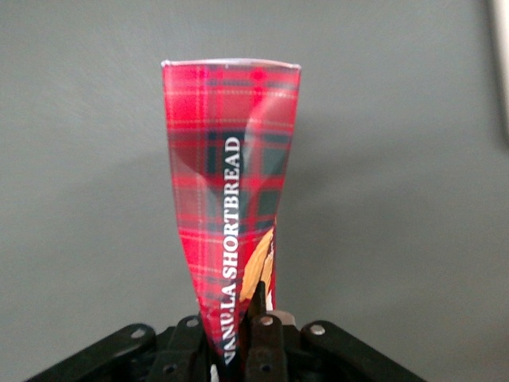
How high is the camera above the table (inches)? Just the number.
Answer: 11.5
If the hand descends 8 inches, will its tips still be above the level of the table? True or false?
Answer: false
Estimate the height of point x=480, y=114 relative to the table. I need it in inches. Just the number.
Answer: 0.0
